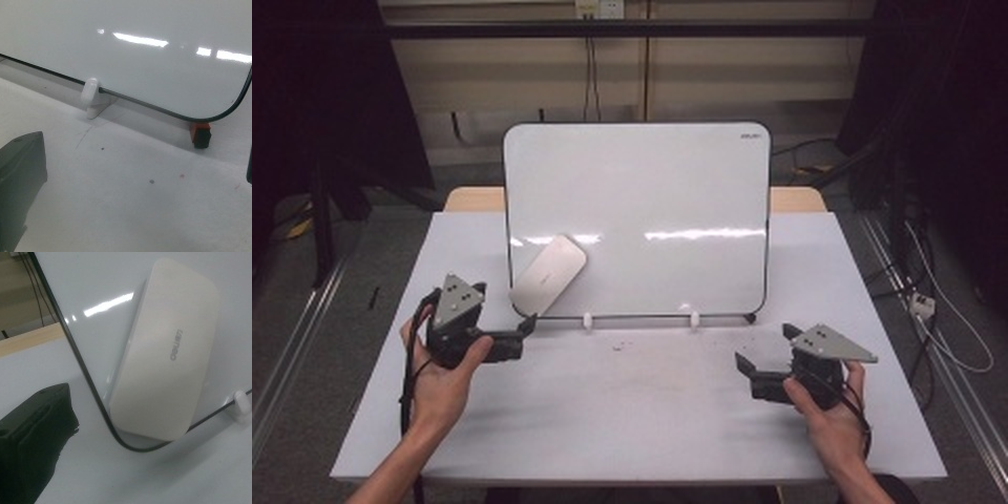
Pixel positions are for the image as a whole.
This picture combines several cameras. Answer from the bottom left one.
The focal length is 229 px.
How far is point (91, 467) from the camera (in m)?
0.204
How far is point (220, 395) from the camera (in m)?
0.207
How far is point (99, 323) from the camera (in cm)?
16.9
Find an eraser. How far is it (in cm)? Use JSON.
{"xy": [165, 351], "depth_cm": 16.4}
